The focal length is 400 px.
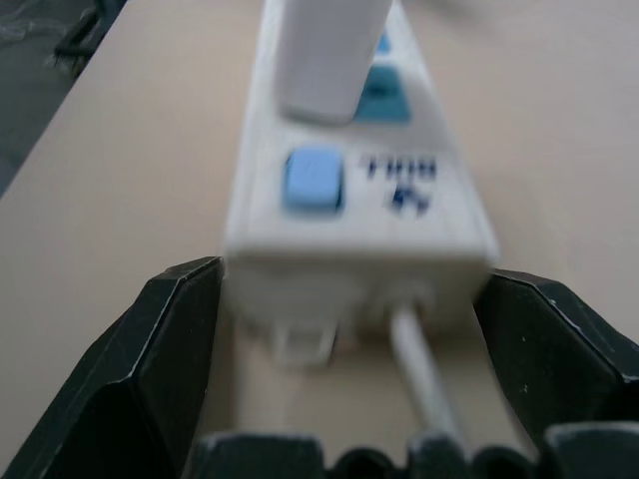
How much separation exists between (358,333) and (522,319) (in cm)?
3.9

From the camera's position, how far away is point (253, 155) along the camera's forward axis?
0.089 meters

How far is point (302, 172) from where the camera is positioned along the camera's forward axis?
0.275 feet

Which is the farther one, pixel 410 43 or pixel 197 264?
pixel 410 43

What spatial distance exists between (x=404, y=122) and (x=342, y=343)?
0.191 ft

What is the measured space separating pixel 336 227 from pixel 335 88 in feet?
0.116

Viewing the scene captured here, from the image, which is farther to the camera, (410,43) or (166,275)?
(410,43)

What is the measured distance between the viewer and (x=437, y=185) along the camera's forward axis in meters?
0.088

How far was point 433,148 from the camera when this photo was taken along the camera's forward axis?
9.4cm

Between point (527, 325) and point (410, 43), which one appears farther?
point (410, 43)

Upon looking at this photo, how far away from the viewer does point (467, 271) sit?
8.3cm

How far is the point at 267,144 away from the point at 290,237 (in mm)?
26

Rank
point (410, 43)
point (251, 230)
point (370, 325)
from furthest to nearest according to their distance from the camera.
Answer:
1. point (410, 43)
2. point (370, 325)
3. point (251, 230)

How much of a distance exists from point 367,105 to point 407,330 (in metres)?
0.058

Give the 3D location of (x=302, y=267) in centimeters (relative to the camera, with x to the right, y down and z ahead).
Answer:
(-0.3, 0.6, 8.0)

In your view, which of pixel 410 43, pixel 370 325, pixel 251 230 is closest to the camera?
pixel 251 230

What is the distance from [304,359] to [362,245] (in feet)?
0.117

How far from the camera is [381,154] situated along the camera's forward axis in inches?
3.60

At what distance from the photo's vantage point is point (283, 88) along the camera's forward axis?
94mm

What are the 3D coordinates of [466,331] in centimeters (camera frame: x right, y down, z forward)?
(4.0, 2.4, 10.3)

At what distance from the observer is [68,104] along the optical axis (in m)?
0.156

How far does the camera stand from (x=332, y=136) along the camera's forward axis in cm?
9.3

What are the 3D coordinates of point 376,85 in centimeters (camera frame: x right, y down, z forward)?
(1.7, -4.2, 10.8)
